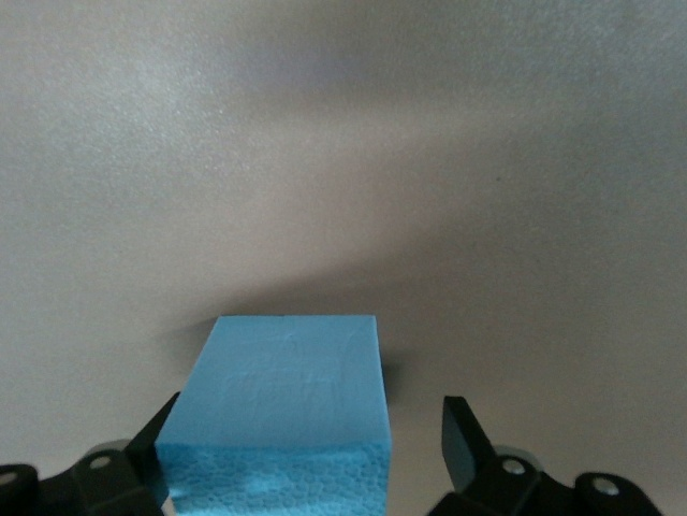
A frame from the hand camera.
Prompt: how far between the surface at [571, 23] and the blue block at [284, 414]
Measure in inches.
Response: Best guess: 5.3 inches.

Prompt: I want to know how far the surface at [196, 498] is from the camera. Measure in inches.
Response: 4.3 inches from the camera.

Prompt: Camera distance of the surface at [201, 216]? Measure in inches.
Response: I'd say 5.4 inches.

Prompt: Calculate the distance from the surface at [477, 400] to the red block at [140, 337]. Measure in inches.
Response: I don't see the red block anywhere in the frame.

